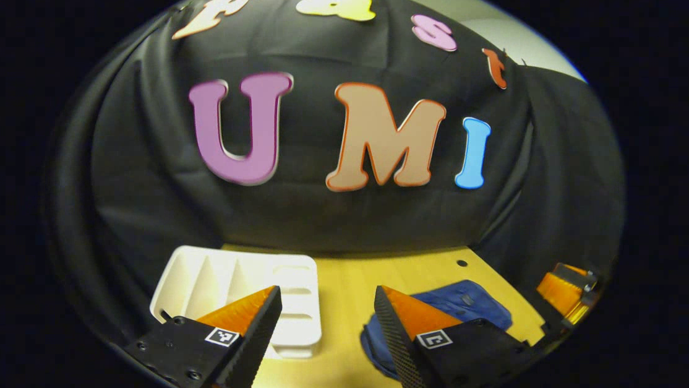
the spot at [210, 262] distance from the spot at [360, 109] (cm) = 53.8
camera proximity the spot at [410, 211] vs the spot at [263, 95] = spot at [263, 95]
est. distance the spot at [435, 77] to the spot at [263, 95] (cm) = 43.2
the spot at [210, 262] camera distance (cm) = 36.3
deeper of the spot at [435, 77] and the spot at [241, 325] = spot at [435, 77]
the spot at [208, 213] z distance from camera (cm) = 52.2
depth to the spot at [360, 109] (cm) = 42.0
